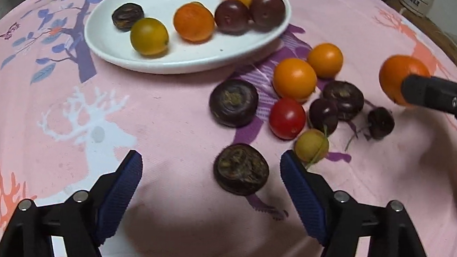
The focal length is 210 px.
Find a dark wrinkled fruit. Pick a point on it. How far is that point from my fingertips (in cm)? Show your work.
Where the fingertips would meet: pixel (210, 154), depth: about 13.1 cm
Dark wrinkled fruit: pixel (241, 173), depth: about 12.7 cm
Forward = object depth - fingertip depth = 12.7 - 13.1 = -0.4 cm
Right of the fingertips: about 1.9 cm
Down from the fingertips: about 1.2 cm
Total distance = sqrt(forward^2 + right^2 + down^2) = sqrt((-0.4)^2 + 1.9^2 + 1.2^2) = 2.3 cm
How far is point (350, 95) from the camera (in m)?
0.158
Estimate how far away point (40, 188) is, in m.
0.127
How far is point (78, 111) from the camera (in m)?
0.178
